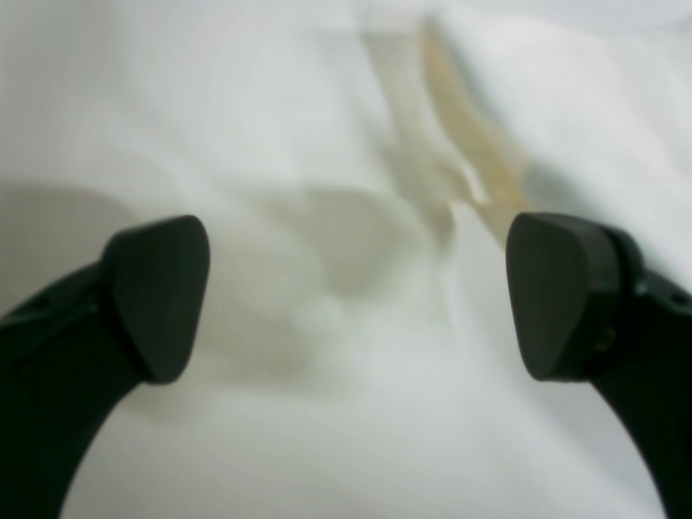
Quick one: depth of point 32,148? ~16.3 cm
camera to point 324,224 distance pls ~16.0 cm
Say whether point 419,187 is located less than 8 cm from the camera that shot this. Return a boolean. False
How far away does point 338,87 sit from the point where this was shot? ~16.0 cm
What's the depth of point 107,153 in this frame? ~16.1 cm
